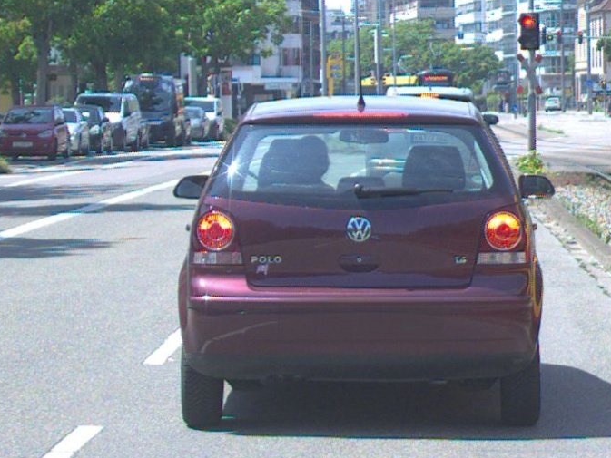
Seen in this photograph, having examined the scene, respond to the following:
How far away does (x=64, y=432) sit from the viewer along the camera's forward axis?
45.5ft

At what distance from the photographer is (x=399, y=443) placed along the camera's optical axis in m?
13.3

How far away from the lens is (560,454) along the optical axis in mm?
12919

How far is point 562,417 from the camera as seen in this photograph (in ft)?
44.2

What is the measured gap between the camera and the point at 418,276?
13126 mm

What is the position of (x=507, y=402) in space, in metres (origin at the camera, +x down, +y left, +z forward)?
(0.75, -0.88, 13.52)

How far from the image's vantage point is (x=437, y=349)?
13.0m

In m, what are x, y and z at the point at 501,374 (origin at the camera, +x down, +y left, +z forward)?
(0.61, -0.83, 13.17)

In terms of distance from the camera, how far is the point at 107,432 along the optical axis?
1382 centimetres

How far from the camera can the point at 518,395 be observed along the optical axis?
13.6 metres

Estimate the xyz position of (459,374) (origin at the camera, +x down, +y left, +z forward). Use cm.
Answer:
(61, -65, 1315)

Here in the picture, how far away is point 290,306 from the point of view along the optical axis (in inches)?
515
